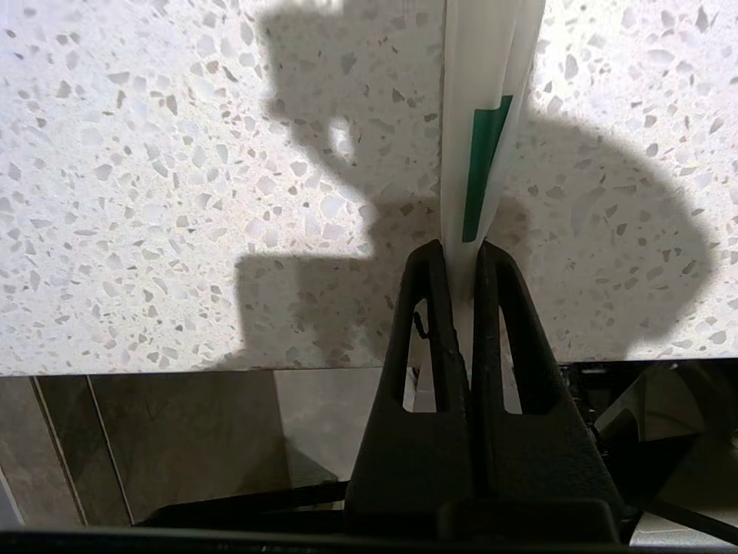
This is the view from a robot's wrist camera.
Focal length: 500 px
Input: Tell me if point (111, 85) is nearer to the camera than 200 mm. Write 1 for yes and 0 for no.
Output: 1
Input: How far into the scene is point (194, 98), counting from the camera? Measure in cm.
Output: 13.1 cm
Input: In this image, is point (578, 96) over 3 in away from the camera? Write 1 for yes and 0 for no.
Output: 1
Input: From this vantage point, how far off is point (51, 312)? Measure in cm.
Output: 15.8 cm
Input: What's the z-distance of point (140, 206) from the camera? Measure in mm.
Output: 143 mm
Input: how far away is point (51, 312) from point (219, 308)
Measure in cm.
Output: 5.0 cm
